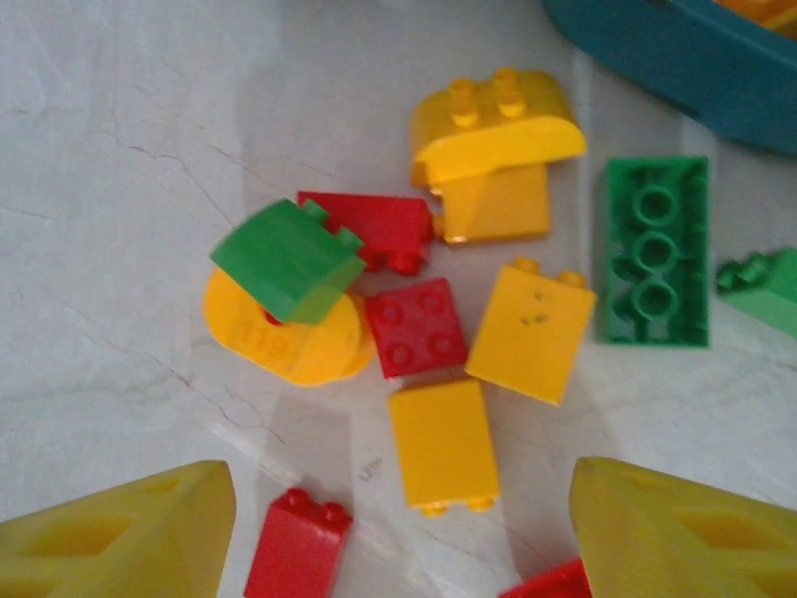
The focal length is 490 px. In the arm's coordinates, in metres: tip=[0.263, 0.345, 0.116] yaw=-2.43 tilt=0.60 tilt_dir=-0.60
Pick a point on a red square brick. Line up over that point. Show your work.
Red square brick: at (414, 327)
Going straight down, the gripper lands at: (435, 431)
Offset right in the picture: about -0.008 m
Offset up in the picture: about 0.036 m
Picture right, in the arm's axes = (cos(yaw), sin(yaw)) = (cos(-2.43), sin(-2.43)) = (-0.757, -0.653)
Picture up, in the arm's axes = (-sin(yaw), cos(yaw)) = (0.653, -0.757)
Move = offset right * picture right + offset up * picture up = -0.008 * (-0.757, -0.653) + 0.036 * (0.653, -0.757) = (0.030, -0.022) m
New position = tip + move = (0.263, 0.345) + (0.030, -0.022) = (0.293, 0.323) m
Distance to move = sqrt(0.030^2 + (-0.022)^2) = 0.037 m
Lined up before the move (within 0.02 m)? 0.037 >= 0.02, so no
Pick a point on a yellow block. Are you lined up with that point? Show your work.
Yellow block: at (445, 441)
Going straight down, the gripper lands at: (435, 431)
Offset right in the picture: about 0.003 m
Offset up in the picture: about -0.003 m
Picture right, in the arm's axes = (cos(yaw), sin(yaw)) = (cos(-2.43), sin(-2.43)) = (-0.757, -0.653)
Picture up, in the arm's axes = (-sin(yaw), cos(yaw)) = (0.653, -0.757)
Move = offset right * picture right + offset up * picture up = 0.003 * (-0.757, -0.653) + (-0.003) * (0.653, -0.757) = (-0.004, 0.000) m
New position = tip + move = (0.263, 0.345) + (-0.004, 0.000) = (0.259, 0.345) m
Distance to move = sqrt((-0.004)^2 + 0.000^2) = 0.004 m
Lined up (within 0.02 m)? 0.004 < 0.02, so yes
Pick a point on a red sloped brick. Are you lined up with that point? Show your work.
Red sloped brick: at (297, 543)
Going straight down, the gripper lands at: (435, 431)
Offset right in the picture: about -0.055 m
Offset up in the picture: about -0.046 m
Picture right, in the arm's axes = (cos(yaw), sin(yaw)) = (cos(-2.43), sin(-2.43)) = (-0.757, -0.653)
Picture up, in the arm's axes = (-sin(yaw), cos(yaw)) = (0.653, -0.757)
Move = offset right * picture right + offset up * picture up = -0.055 * (-0.757, -0.653) + (-0.046) * (0.653, -0.757) = (0.012, 0.071) m
New position = tip + move = (0.263, 0.345) + (0.012, 0.071) = (0.275, 0.416) m
Distance to move = sqrt(0.012^2 + 0.071^2) = 0.072 m
Lined up (within 0.02 m)? 0.072 >= 0.02, so no
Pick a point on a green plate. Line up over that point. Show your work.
Green plate: at (656, 249)
Going straight down, the gripper lands at: (435, 431)
Offset right in the picture: about 0.076 m
Offset up in the picture: about 0.060 m
Picture right, in the arm's axes = (cos(yaw), sin(yaw)) = (cos(-2.43), sin(-2.43)) = (-0.757, -0.653)
Picture up, in the arm's axes = (-sin(yaw), cos(yaw)) = (0.653, -0.757)
Move = offset right * picture right + offset up * picture up = 0.076 * (-0.757, -0.653) + 0.060 * (0.653, -0.757) = (-0.018, -0.095) m
New position = tip + move = (0.263, 0.345) + (-0.018, -0.095) = (0.245, 0.250) m
Distance to move = sqrt((-0.018)^2 + (-0.095)^2) = 0.097 m
Lined up before the move (within 0.02 m)? 0.097 >= 0.02, so no
